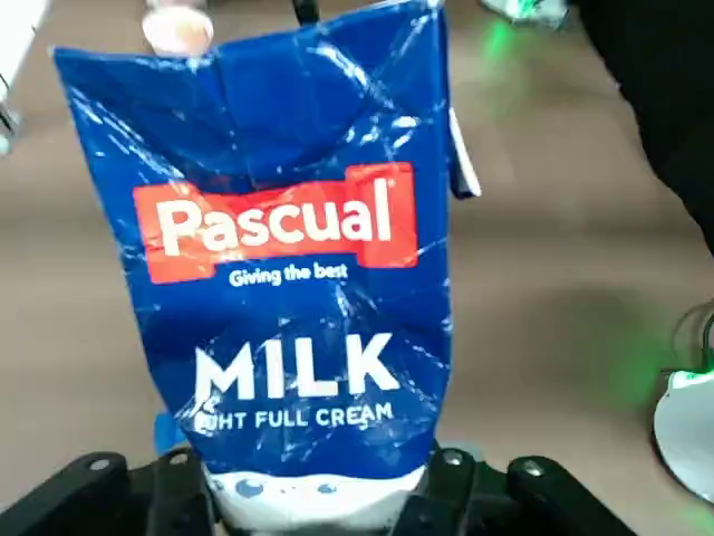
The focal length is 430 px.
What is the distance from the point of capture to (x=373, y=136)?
0.228 ft

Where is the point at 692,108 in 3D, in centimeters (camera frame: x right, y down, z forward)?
(62.1, -30.8, 80.0)

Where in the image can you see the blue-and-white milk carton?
(301,280)

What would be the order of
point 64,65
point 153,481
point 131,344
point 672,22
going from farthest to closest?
point 672,22
point 131,344
point 153,481
point 64,65

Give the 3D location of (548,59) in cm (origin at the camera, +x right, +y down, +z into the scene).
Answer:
(43.0, -48.7, 97.4)

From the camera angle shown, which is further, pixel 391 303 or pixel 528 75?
pixel 528 75

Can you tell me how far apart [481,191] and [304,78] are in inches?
28.43

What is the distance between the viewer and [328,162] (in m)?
0.07

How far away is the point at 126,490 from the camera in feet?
0.33

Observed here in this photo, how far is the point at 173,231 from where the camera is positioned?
7.4cm

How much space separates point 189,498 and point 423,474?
50 mm

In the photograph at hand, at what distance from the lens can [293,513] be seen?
89mm

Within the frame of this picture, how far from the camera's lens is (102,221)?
61.3 centimetres

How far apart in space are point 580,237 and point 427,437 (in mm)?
742

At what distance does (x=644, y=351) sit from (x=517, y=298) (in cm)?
20.2

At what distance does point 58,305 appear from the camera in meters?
0.55

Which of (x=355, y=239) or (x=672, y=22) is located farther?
(x=672, y=22)

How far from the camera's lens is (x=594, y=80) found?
0.96 m
